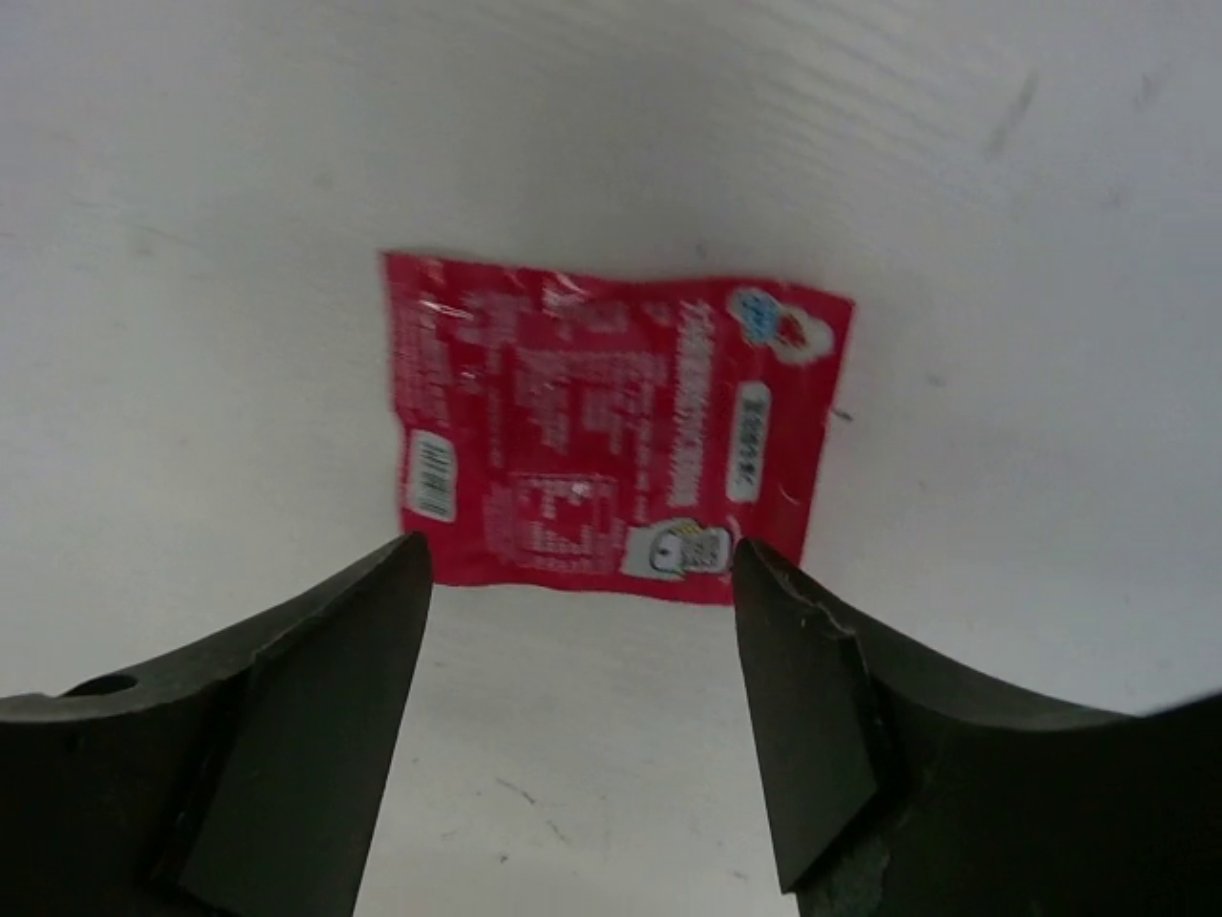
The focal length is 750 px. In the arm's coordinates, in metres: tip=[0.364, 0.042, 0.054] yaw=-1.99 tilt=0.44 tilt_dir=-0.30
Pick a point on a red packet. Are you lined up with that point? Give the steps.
Red packet: at (604, 430)
Spot straight below the gripper: (593, 477)
Error right in the image ≈ 0.002 m
Error up in the image ≈ 0.013 m
Image right, in the arm's axes = (cos(yaw), sin(yaw)) = (cos(-1.99), sin(-1.99)) = (-0.407, -0.913)
Image up, in the arm's axes = (-sin(yaw), cos(yaw)) = (0.913, -0.407)
Move = error right × image right + error up × image up = 0.002 × (-0.407, -0.913) + 0.013 × (0.913, -0.407) = (0.011, -0.007) m
Target = tip + move = (0.364, 0.042) + (0.011, -0.007) = (0.375, 0.035) m
Length of the move = √(0.011² + (-0.007)²) = 0.013 m
Lined up (within 0.02 m)? 0.013 < 0.02, so yes
